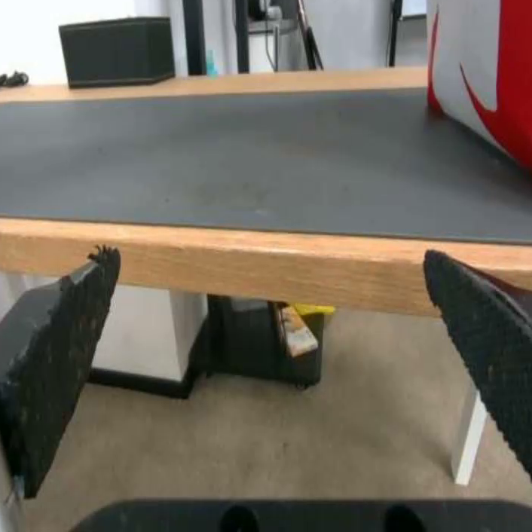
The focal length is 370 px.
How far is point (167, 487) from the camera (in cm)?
97.7
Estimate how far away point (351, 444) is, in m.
1.03
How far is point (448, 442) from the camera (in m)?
1.01
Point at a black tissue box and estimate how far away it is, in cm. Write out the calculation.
Location: (115, 52)
Edge pixels: (64, 57), (172, 48)
Size in the image = sqrt((172 - 64)^2 + (57 - 48)^2) = 108 px
True size ≈ 22.2 cm
Distance = focal length * true size / size in the image = 370 * 22.2 / 108 = 76.1 cm
